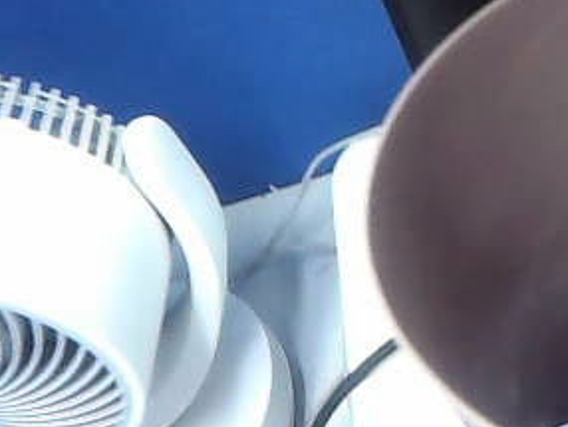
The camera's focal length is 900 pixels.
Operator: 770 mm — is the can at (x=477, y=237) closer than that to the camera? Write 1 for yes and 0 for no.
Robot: 1
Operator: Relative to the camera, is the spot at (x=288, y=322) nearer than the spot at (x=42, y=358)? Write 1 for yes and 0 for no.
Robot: 0
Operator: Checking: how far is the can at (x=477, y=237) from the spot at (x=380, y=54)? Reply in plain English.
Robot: They're about 306 mm apart.
